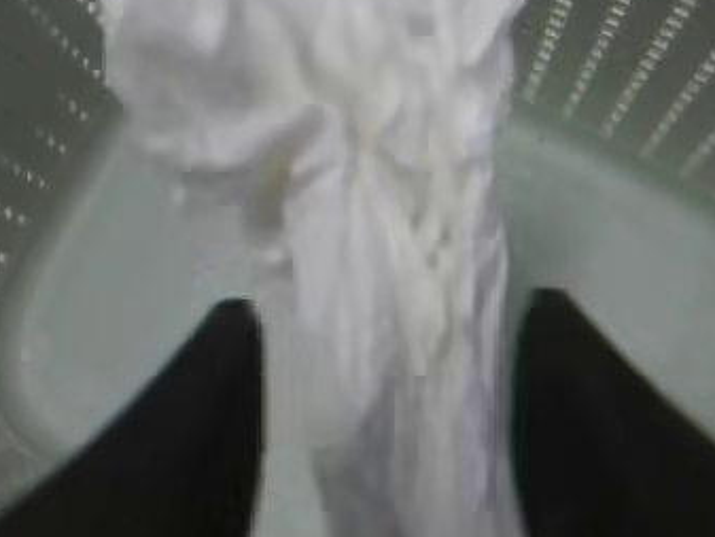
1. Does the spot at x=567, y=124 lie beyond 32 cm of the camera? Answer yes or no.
no
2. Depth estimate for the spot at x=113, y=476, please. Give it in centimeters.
around 8.5 cm
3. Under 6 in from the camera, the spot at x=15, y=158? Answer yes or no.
no
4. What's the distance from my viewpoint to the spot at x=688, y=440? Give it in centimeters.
around 8.8 cm
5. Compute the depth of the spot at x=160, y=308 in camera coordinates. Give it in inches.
around 10.0 in
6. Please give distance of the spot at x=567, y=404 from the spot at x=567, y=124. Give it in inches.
around 6.4 in
